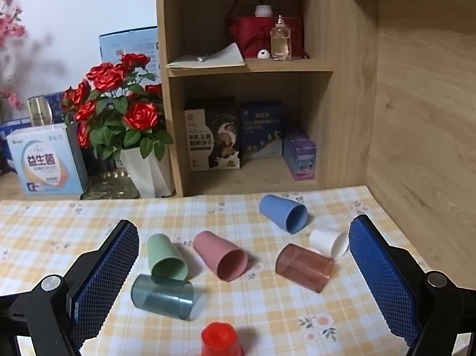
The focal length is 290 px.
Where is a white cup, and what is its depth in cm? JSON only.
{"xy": [332, 242], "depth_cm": 51.8}
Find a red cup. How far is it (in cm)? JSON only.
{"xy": [221, 346], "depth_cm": 31.0}
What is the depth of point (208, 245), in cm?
52.2
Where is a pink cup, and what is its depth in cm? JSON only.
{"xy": [223, 257], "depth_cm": 48.0}
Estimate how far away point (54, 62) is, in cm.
94.5
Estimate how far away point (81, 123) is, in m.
0.68
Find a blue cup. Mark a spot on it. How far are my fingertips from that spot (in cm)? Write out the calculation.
Where the fingertips would meet: pixel (243, 227), depth ≈ 12.9 cm
Blue cup: pixel (285, 213), depth ≈ 60.9 cm
Forward = object depth - fingertip depth = 60.9 - 12.9 = 48.0 cm
Right of the fingertips ≈ 9.6 cm
Down from the fingertips ≈ 10.4 cm
Straight-line distance = √(forward² + right² + down²) = √(48.0² + 9.6² + 10.4²) = 50.0 cm
